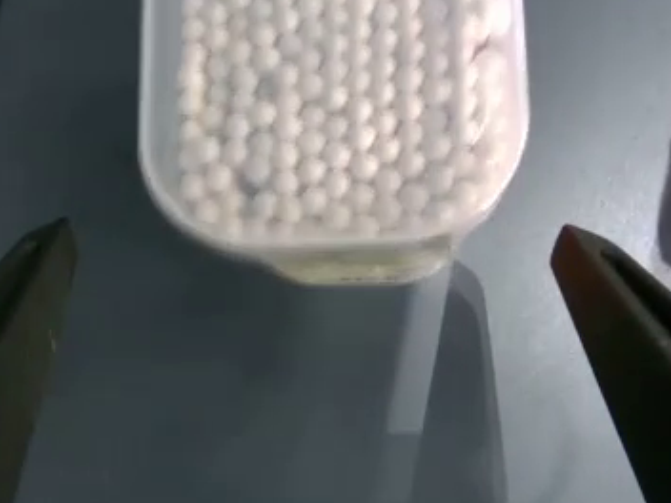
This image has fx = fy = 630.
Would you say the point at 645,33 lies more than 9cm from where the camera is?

yes

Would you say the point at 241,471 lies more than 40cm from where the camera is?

no

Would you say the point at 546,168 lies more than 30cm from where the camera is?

no

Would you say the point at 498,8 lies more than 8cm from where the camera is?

yes

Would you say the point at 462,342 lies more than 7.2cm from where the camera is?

yes

